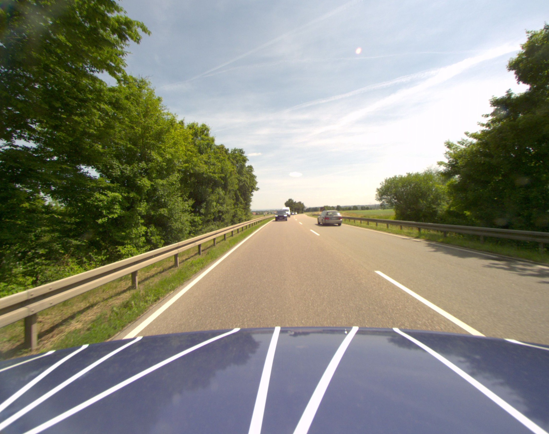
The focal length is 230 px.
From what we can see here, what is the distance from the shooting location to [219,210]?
17795 mm

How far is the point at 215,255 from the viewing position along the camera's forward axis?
855cm

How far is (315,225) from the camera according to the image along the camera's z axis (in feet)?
77.5

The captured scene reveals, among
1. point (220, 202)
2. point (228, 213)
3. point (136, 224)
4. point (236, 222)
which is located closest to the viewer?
point (136, 224)

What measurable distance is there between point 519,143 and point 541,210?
2.79 meters

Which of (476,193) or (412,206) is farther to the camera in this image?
(412,206)

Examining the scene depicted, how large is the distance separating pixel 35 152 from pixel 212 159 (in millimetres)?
8852

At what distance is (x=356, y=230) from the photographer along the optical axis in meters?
17.7

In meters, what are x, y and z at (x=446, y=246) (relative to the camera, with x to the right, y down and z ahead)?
(6.92, 1.18, 9.17)

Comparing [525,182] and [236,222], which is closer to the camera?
[525,182]

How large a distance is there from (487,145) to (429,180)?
2269 cm

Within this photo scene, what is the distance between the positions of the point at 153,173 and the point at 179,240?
131 inches

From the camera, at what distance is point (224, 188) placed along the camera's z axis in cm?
1914

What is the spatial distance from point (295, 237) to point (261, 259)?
6104 mm

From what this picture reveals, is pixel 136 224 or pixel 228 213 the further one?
pixel 228 213

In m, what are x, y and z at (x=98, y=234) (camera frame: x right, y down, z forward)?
(-5.79, 0.57, 7.67)

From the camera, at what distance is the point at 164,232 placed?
10798mm

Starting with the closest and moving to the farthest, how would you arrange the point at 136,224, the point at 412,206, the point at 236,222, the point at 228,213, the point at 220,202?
the point at 136,224, the point at 220,202, the point at 228,213, the point at 236,222, the point at 412,206

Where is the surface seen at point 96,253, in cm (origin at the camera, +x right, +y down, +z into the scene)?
(-675, 139, 886)

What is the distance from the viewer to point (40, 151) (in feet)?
20.3

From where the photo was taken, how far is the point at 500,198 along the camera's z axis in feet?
33.8

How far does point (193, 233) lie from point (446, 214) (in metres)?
29.3

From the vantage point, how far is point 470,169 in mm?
10922
